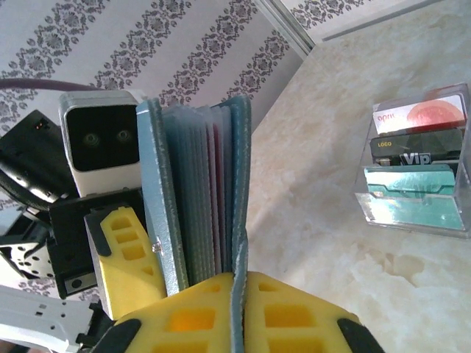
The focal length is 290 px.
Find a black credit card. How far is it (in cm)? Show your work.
Pixel: (424, 147)
Opposite edges: (372, 154), (461, 144)
Size in pixels = sqrt((461 - 372)^2 + (154 - 144)^2) = 90 px
True size ≈ 8.6 cm
Distance = focal length * true size / size in pixels = 290 * 8.6 / 90 = 27.7 cm
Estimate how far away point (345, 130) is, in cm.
47.4
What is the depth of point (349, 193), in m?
0.392
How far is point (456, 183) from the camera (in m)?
0.244
